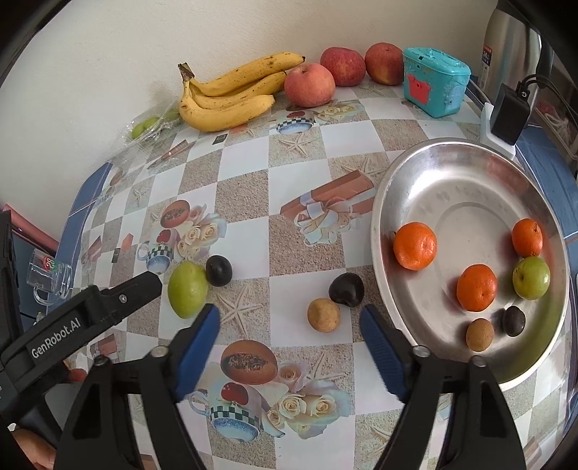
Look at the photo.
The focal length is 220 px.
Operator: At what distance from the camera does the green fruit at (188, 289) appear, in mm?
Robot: Somewhere near 175 millimetres.
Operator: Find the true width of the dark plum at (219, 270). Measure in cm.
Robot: About 2.4 centimetres across.
